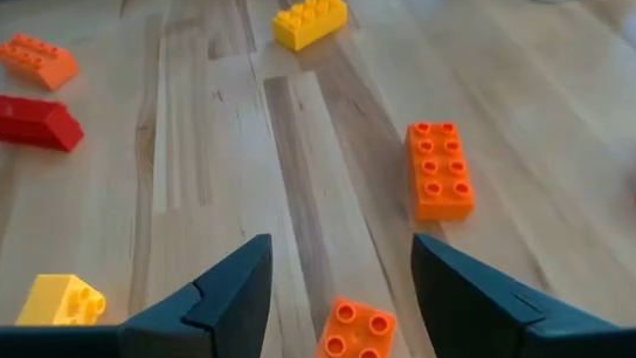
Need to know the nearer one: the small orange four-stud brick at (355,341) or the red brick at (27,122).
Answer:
The small orange four-stud brick
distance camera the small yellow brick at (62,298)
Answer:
About 178 millimeters
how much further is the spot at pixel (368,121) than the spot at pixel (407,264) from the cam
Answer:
About 69 millimeters
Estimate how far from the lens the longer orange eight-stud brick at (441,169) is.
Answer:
About 232 millimeters
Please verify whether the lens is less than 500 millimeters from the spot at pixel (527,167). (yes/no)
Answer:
Yes
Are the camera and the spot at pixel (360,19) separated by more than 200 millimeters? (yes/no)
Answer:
Yes
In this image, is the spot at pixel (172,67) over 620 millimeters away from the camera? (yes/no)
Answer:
No
